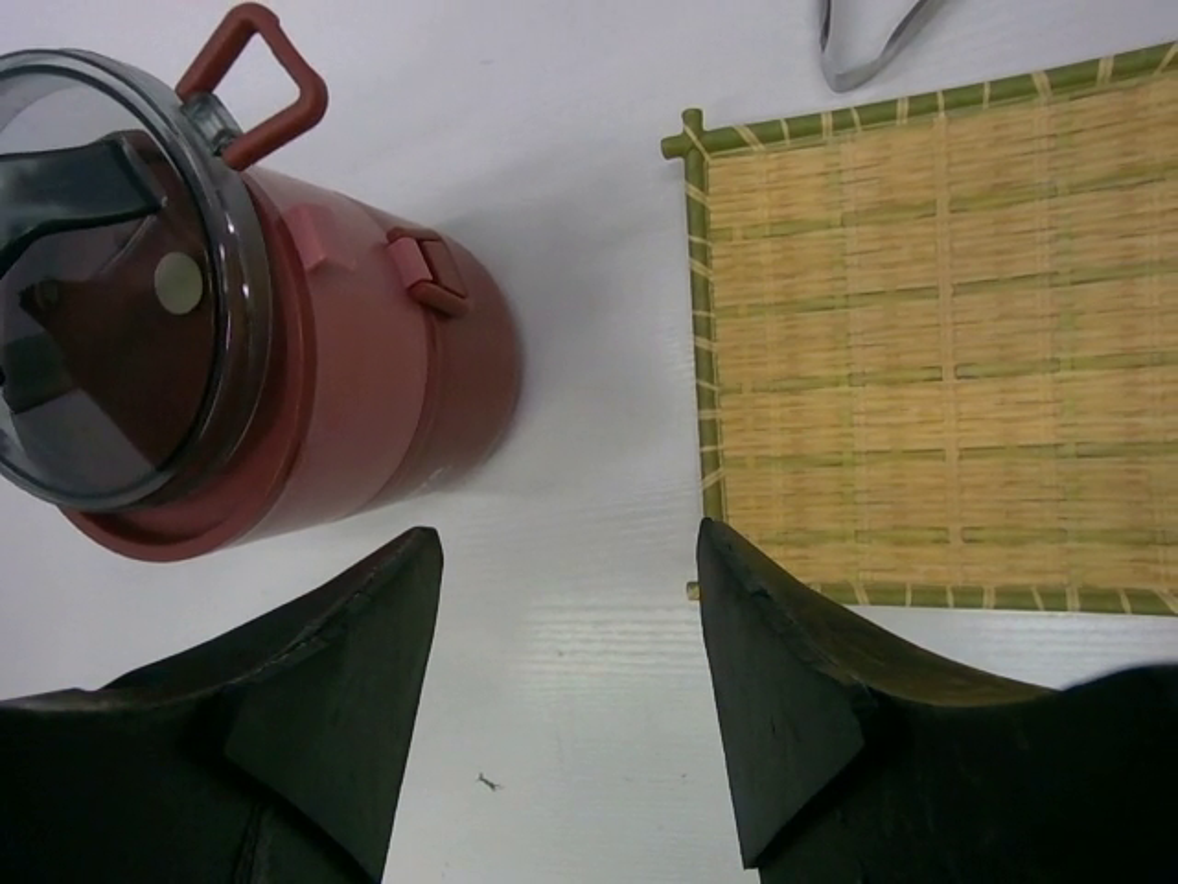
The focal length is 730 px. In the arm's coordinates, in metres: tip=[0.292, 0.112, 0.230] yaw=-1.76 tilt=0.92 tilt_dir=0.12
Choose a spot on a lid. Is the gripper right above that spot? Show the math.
Lid: pixel (137, 312)
Where the gripper would land: (742, 481)
Offset right in the image ≈ -0.166 m
Offset up in the image ≈ 0.064 m
Image right, in the arm's axes = (cos(yaw), sin(yaw)) = (cos(-1.76), sin(-1.76)) = (-0.188, -0.982)
Image up, in the arm's axes = (-sin(yaw), cos(yaw)) = (0.982, -0.188)
Move = offset right × image right + offset up × image up = -0.166 × (-0.188, -0.982) + 0.064 × (0.982, -0.188) = (0.094, 0.151) m
Target = tip + move = (0.292, 0.112) + (0.094, 0.151) = (0.386, 0.263) m
Distance to move = √(0.094² + 0.151²) = 0.178 m
Lined up (within 0.02 m)? 0.178 ≥ 0.02, so no
